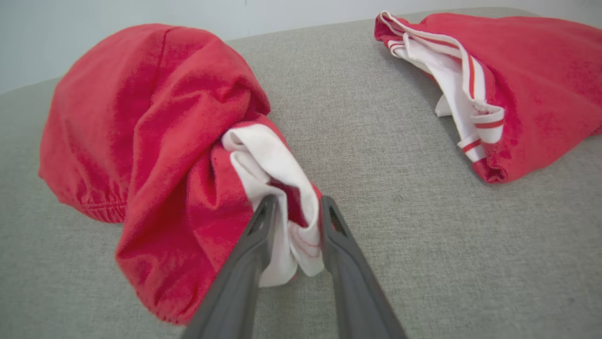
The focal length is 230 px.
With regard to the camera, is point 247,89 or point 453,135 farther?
point 453,135

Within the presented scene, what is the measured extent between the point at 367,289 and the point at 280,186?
0.057 metres

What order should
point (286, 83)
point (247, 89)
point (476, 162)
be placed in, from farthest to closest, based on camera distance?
point (286, 83), point (476, 162), point (247, 89)

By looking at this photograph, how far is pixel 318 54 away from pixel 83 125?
218mm

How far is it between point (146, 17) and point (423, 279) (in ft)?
2.244

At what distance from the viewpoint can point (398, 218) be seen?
0.138m

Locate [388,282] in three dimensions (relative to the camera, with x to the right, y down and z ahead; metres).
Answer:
(0.046, 0.050, 0.120)

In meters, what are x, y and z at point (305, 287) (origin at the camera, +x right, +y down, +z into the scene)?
(0.003, 0.054, 0.123)

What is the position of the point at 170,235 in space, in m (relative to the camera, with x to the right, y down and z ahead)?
(-0.060, 0.023, 0.108)

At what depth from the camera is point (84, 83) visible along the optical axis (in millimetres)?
126

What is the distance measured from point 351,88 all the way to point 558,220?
0.169 meters

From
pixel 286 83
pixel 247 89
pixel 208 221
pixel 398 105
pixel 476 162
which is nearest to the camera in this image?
pixel 208 221

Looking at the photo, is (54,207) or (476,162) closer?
(476,162)

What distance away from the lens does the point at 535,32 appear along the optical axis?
6.83 inches

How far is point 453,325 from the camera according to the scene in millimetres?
108

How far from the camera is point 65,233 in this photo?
6.73 inches

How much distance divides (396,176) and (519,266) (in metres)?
0.080

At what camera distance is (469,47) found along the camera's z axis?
0.170 meters

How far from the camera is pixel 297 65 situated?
0.244 meters

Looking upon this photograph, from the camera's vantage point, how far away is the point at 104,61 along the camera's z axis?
125 mm

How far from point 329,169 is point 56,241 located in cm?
21.3

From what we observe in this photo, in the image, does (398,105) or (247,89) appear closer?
(247,89)

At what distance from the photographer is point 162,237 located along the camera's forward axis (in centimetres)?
10.5
